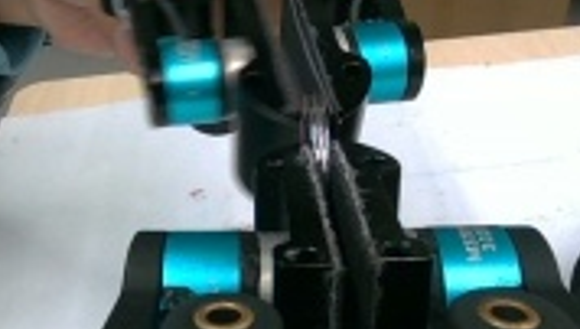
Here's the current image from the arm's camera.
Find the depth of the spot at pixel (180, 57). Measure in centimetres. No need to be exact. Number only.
14
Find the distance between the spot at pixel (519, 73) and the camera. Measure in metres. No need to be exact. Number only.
0.55
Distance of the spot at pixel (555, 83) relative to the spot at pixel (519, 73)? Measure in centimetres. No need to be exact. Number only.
3
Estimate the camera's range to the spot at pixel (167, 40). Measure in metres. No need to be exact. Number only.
0.15
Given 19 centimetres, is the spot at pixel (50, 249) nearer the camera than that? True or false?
False
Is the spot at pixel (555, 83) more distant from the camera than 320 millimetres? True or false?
True
